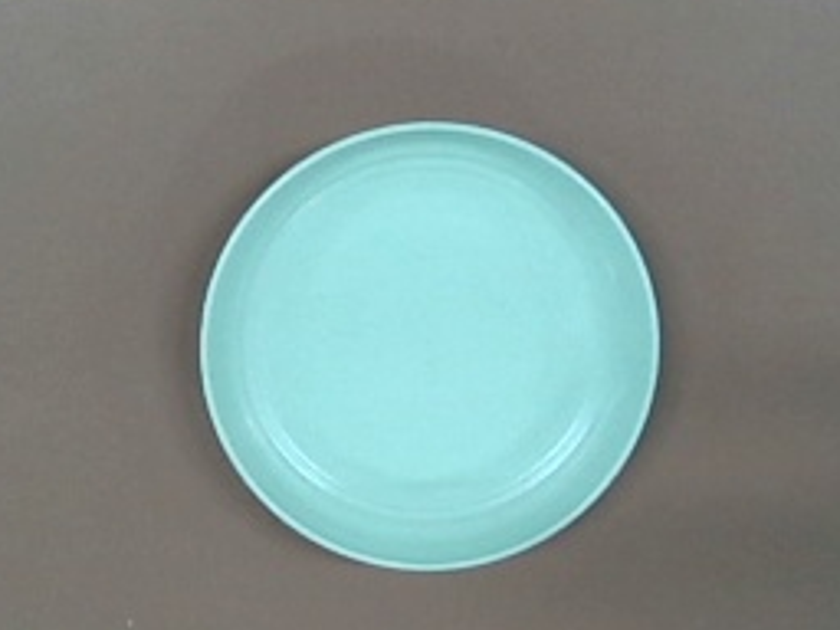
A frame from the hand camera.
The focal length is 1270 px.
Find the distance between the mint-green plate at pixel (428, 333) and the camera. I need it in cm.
56.8 centimetres

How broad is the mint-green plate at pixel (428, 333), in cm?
19.8 centimetres

